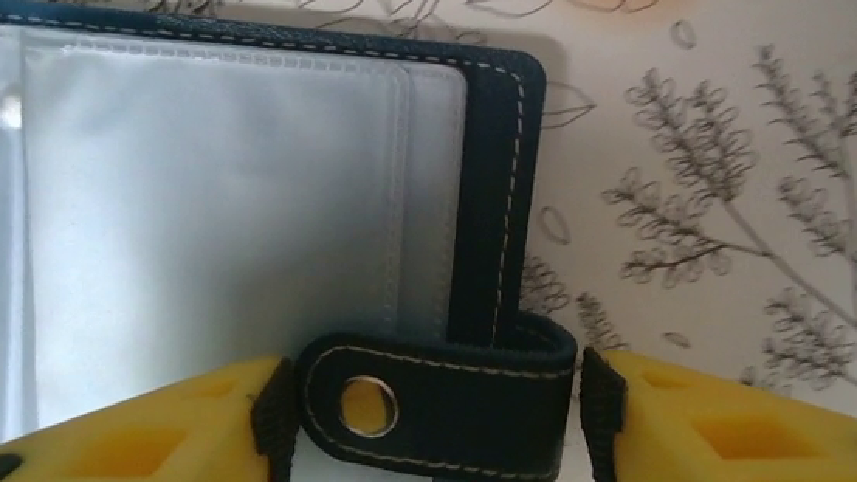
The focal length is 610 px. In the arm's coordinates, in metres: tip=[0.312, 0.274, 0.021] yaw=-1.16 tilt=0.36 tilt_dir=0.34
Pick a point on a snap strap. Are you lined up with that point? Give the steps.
Snap strap: pixel (474, 414)
Where the gripper would land: (440, 382)
Error right in the picture ≈ 0.005 m
Error up in the picture ≈ -0.002 m
Picture right, in the arm's axes = (cos(yaw), sin(yaw)) = (cos(-1.16), sin(-1.16)) = (0.399, -0.917)
Picture up, in the arm's axes = (-sin(yaw), cos(yaw)) = (0.917, 0.399)
Move = error right × picture right + error up × picture up = 0.005 × (0.399, -0.917) + (-0.002) × (0.917, 0.399) = (0.000, -0.005) m
New position = tip + move = (0.312, 0.274) + (0.000, -0.005) = (0.312, 0.269) m
Length of the move = √(0.000² + (-0.005)²) = 0.005 m
Lined up (within 0.02 m)? 0.005 < 0.02, so yes
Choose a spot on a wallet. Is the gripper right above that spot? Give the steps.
Wallet: pixel (174, 199)
Where the gripper would land: (440, 382)
Error right in the picture ≈ -0.041 m
Error up in the picture ≈ 0.029 m
Picture right, in the arm's axes = (cos(yaw), sin(yaw)) = (cos(-1.16), sin(-1.16)) = (0.399, -0.917)
Picture up, in the arm's axes = (-sin(yaw), cos(yaw)) = (0.917, 0.399)
Move = error right × picture right + error up × picture up = -0.041 × (0.399, -0.917) + 0.029 × (0.917, 0.399) = (0.010, 0.049) m
New position = tip + move = (0.312, 0.274) + (0.010, 0.049) = (0.322, 0.323) m
Length of the move = √(0.010² + 0.049²) = 0.050 m
Lined up (within 0.02 m)? 0.050 ≥ 0.02, so no
